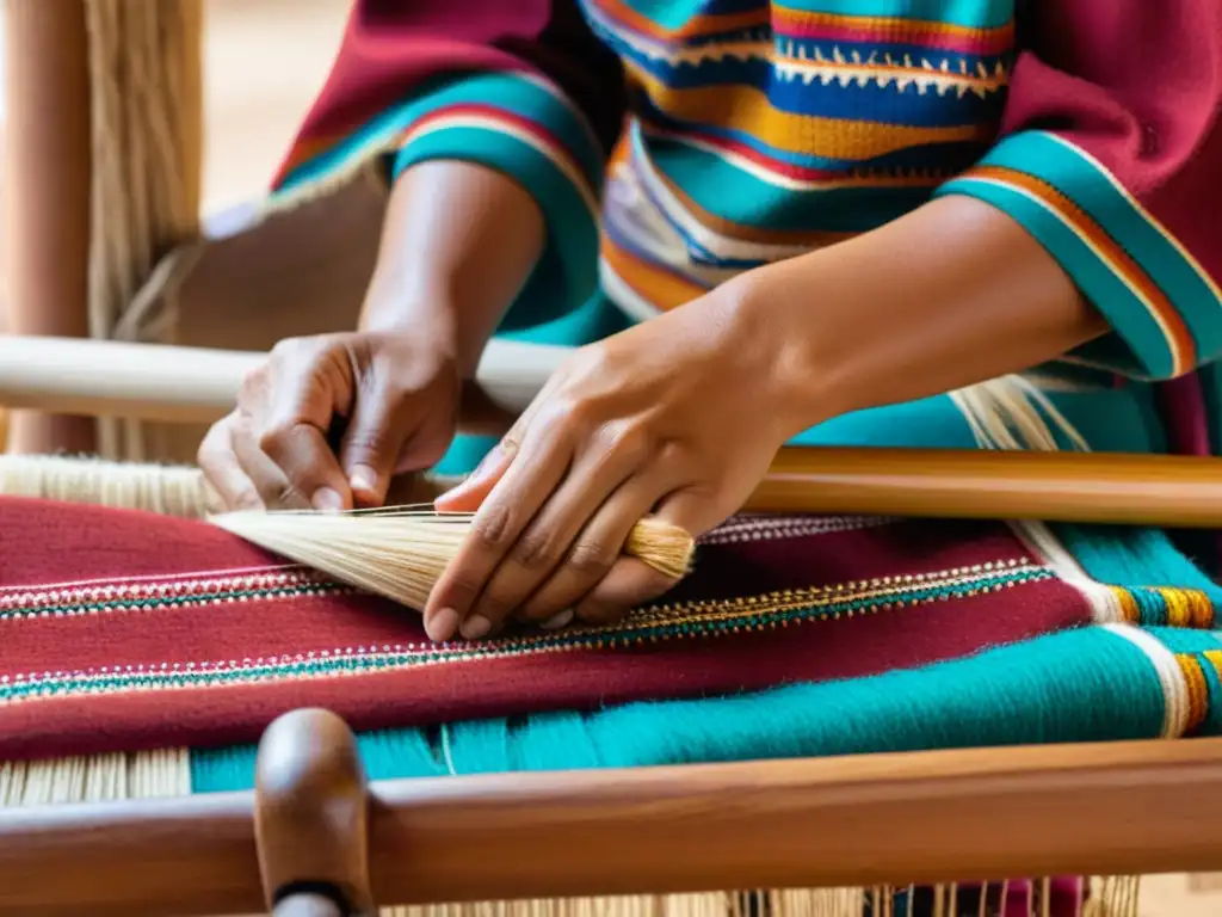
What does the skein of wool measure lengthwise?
Somewhere around 18.0 cm.
